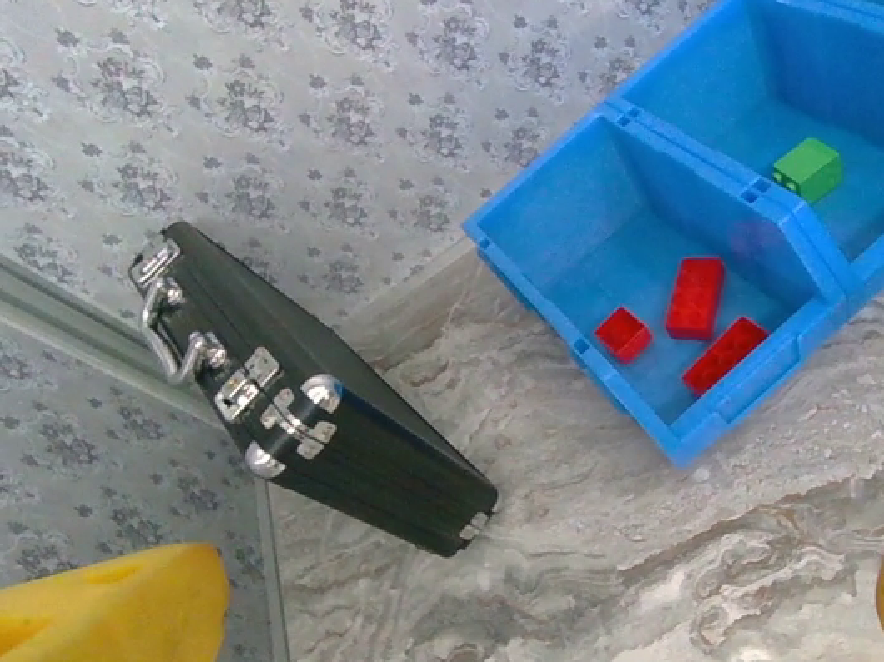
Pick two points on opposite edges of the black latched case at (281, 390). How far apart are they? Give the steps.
Real size ≈ 32.7 cm
Opposite edges: (141, 255), (452, 555)
Size in the image = √((452 − 141)² + (555 − 255)²) = 432 px
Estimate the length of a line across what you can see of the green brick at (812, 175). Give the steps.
Real size ≈ 4.4 cm
Opposite edges: (793, 149), (827, 194)
Size in the image = √((827 − 793)² + (194 − 149)²) = 56 px
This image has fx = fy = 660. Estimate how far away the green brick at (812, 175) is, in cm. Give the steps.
Depth = focal length × real size ÷ size in the image = 660 × 4.4 ÷ 56 = 51.9 cm
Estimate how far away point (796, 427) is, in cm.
43.8
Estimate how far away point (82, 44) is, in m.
0.473
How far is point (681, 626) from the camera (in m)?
0.408
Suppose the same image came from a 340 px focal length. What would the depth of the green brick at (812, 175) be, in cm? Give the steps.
Depth = focal length × real size ÷ size in the image = 340 × 4.4 ÷ 56 = 26.7 cm
